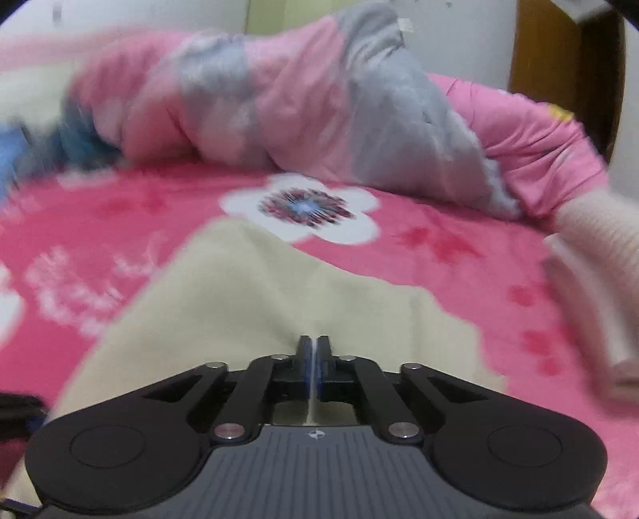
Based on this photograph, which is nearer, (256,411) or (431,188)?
(256,411)

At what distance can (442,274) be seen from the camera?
33.3 centimetres

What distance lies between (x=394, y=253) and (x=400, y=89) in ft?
0.988

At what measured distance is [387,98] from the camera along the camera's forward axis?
43.4 centimetres

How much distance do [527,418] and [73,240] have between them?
1.547ft

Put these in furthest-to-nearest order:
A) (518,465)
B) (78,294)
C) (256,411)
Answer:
(78,294)
(256,411)
(518,465)

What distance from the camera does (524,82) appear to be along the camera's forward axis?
1.301 m

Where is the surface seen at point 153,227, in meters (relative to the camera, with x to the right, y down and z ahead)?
(-0.224, -0.066, 0.363)

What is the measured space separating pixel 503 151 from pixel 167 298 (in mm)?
608

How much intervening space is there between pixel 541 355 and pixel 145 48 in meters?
0.787

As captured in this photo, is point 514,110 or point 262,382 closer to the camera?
point 262,382

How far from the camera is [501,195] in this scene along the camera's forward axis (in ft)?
1.590

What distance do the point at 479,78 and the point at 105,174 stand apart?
242.1 cm

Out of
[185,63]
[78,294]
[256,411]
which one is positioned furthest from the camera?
[185,63]

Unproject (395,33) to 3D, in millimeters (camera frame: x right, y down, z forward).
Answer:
(156, -484, 437)

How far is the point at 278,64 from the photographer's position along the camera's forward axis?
41.9cm

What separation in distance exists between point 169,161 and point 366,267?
0.510 metres

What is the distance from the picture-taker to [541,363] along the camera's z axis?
221 mm

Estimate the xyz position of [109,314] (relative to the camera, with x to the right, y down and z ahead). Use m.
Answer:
(-0.184, 0.034, 0.218)

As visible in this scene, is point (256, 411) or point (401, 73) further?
point (401, 73)

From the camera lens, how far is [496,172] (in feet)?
1.593

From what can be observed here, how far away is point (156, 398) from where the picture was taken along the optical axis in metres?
0.066

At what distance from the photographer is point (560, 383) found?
199mm
